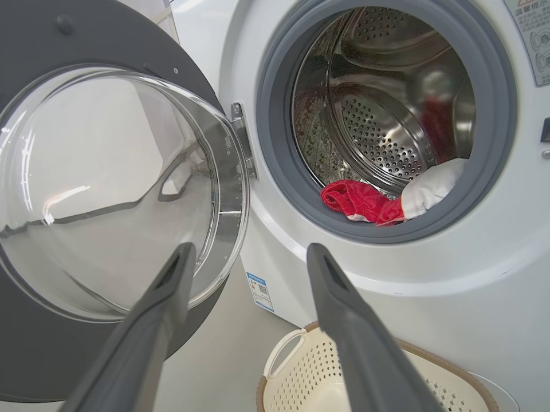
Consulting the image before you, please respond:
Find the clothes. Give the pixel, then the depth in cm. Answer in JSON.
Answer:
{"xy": [362, 200], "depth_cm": 46.4}

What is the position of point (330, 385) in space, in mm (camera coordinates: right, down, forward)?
(101, 326, 513)

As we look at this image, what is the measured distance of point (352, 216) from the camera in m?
0.454

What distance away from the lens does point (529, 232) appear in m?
0.294

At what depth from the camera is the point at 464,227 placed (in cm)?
33.5

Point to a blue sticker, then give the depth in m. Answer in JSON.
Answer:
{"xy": [258, 289], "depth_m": 0.674}

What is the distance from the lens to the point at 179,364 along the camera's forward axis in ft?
2.027

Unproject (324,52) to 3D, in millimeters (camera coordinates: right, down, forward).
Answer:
(101, -316, 577)

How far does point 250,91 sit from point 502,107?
308 mm

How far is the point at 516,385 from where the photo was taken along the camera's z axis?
0.358 meters

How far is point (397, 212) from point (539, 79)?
209 millimetres

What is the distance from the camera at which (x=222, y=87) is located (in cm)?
45.3

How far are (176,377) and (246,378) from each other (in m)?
0.160

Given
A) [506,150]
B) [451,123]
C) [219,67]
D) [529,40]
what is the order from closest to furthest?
[529,40] → [506,150] → [219,67] → [451,123]

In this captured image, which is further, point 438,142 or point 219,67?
point 438,142

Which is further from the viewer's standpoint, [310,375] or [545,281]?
[310,375]

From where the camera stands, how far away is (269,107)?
1.437 ft

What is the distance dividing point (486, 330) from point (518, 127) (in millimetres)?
238

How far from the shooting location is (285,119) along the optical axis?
48.6 centimetres
